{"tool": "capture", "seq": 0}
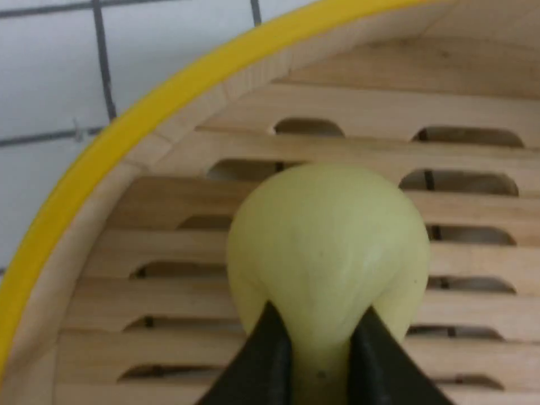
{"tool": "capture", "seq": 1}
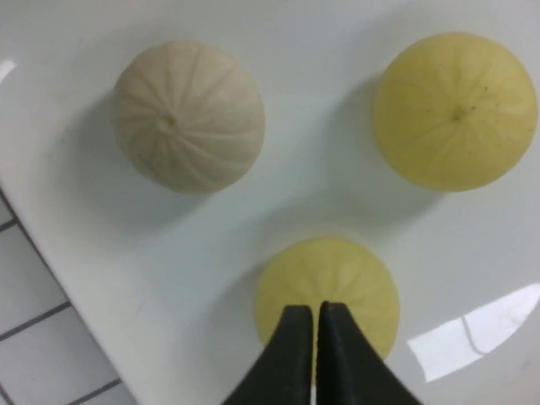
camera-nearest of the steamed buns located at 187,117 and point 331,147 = steamed buns located at 187,117
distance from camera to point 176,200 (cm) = 20.0
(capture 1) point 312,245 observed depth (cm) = 19.0
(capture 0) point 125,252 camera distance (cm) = 12.9
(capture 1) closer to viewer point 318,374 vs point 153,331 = point 318,374
